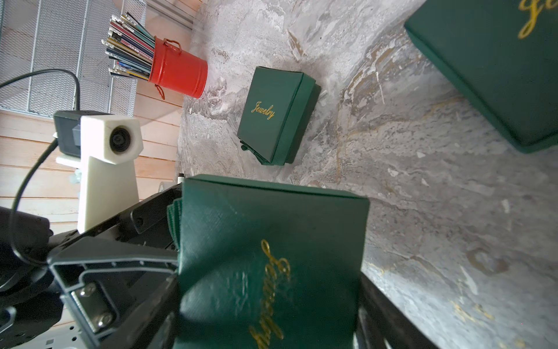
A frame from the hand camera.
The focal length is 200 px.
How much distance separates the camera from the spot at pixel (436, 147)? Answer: about 4.9 in
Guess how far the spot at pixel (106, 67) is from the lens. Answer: about 19.2 in
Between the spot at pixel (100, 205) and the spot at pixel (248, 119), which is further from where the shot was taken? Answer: the spot at pixel (248, 119)
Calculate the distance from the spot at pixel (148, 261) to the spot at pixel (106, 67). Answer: about 22.9 in
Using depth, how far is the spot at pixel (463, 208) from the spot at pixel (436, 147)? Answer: about 1.5 in
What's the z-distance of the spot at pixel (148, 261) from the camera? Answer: about 4.5 in
